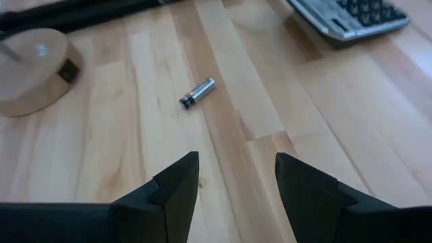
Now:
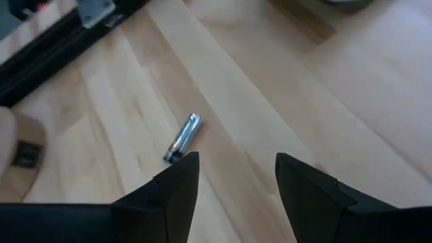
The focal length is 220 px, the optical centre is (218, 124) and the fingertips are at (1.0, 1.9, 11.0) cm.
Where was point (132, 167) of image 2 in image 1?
[152, 104]
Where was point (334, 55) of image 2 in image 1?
[317, 71]
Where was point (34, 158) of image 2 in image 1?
[72, 76]
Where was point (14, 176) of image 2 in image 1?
[54, 83]
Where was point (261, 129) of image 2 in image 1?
[254, 103]
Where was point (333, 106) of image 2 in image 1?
[307, 104]
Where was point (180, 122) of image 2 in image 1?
[197, 82]
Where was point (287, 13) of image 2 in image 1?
[293, 35]
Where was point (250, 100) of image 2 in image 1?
[252, 83]
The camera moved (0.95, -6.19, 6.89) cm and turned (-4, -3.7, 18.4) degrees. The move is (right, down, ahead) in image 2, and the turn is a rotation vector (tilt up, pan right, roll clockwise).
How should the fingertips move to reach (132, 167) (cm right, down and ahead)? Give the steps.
In image 1: (152, 104)
Lens distortion: small
With the camera's turn undone = (152, 104) rotated by (4, 3.7, -18.4) degrees = (161, 109)
Shift in y = 109 - 167 = -58 px
Pixels from centre = 109 - 124 = -15 px
Depth = (focal length * move down - pixels from centre * move ahead) / shift = (220 * (-6.19) - (-15) * 6.89) / (-58) = (-1361.8 - (-103.35)) / (-58) = -1258.45 / (-58) = 21.7 cm
Right of the camera = (x - centre x) * depth / focal length = (132 - 218) * 21.7 / 220 = -8.5 cm
Down from the camera = (y - centre y) * depth / focal length = (167 - 124) * 21.7 / 220 = 4.2 cm
From the fingertips = (right, down, depth) - fingertips = (-8.5, 4.2, 21.7) - (1.0, 1.9, 11.0) = (-9.5, 2.3, 10.7) cm
Between the fingers? no
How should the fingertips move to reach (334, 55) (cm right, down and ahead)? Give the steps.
In image 1: (317, 71)
Lens distortion: small
With the camera's turn undone = (317, 71) rotated by (4, 3.7, -18.4) degrees = (311, 20)
Shift in y = 20 - 55 = -35 px
Pixels from centre = 20 - 124 = -104 px
Depth = (focal length * move down - pixels from centre * move ahead) / shift = (220 * (-6.19) - (-104) * 6.89) / (-35) = (-1361.8 - (-716.56)) / (-35) = -645.24 / (-35) = 18.4 cm
Right of the camera ~ 9.9 cm
Down from the camera ~ -5.8 cm
From the fingertips = (right, down, depth) - fingertips = (9.9, -5.8, 18.4) - (1.0, 1.9, 11.0) = (8.9, -7.7, 7.4) cm
Between the fingers? no
